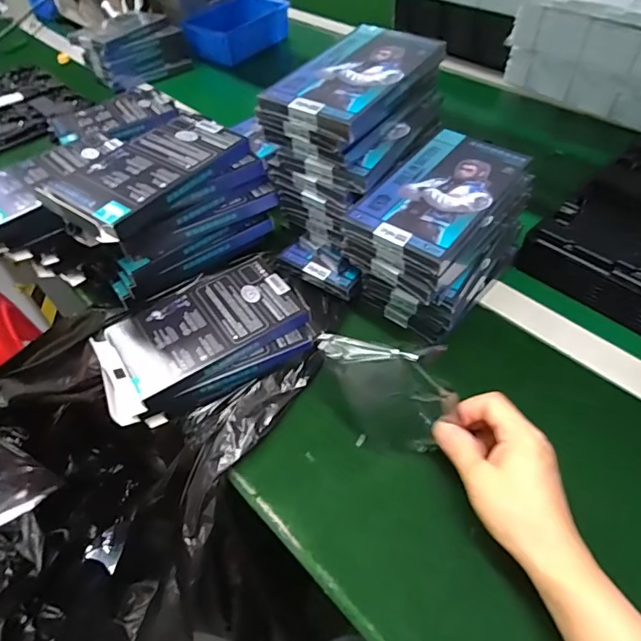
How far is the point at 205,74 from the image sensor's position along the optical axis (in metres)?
0.952

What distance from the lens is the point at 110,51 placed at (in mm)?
824

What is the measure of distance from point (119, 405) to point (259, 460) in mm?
131

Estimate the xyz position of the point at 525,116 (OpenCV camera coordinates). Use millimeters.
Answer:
(369, -367, 849)

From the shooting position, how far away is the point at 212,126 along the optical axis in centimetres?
48.0

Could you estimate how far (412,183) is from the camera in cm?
41.8

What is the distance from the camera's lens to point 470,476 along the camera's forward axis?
1.078 ft

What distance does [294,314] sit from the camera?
17.36 inches

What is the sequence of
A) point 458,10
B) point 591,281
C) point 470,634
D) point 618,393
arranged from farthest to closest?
point 458,10 > point 591,281 > point 618,393 > point 470,634

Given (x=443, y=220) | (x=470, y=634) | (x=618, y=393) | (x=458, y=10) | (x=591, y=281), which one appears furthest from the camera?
(x=458, y=10)

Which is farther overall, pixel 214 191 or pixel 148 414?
pixel 214 191

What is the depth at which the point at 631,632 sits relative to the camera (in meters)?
0.260

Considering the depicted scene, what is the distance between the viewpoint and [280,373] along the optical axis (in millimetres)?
440

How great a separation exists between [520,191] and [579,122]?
49.1 centimetres

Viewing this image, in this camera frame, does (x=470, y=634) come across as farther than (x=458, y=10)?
No

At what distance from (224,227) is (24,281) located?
56.20 inches

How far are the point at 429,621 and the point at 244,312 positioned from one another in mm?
288

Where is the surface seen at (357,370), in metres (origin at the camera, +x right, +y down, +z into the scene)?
(0.031, 0.042, 0.396)

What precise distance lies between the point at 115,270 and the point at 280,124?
214 mm

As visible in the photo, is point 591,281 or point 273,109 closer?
point 273,109

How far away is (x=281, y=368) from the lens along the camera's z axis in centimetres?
44.1

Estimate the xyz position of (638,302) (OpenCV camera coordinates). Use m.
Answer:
(0.316, -0.018, 0.469)

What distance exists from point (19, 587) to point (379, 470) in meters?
0.535
